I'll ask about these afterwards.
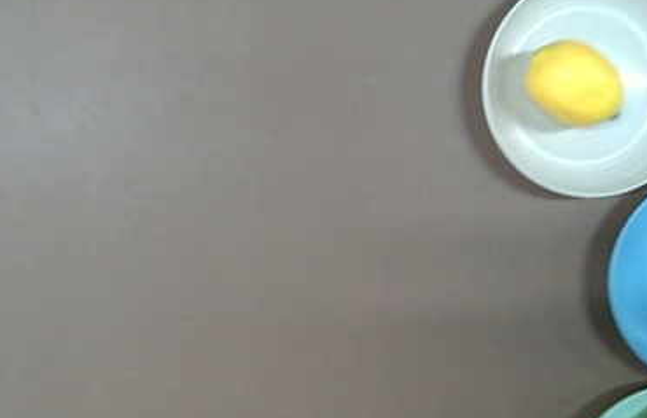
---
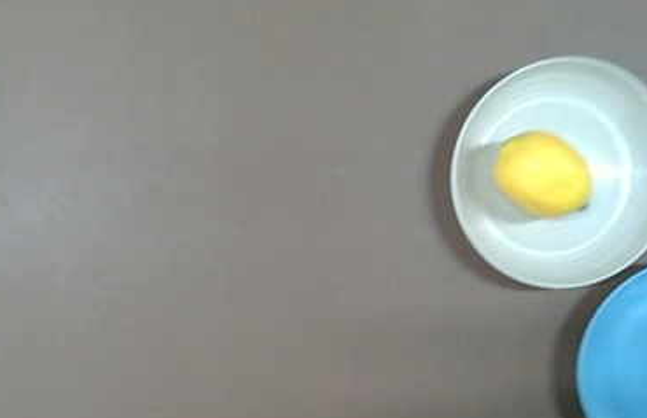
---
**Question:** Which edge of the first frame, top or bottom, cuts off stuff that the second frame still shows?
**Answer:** top

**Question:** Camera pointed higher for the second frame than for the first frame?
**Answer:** yes

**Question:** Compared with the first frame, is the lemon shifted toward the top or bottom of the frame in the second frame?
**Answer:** bottom

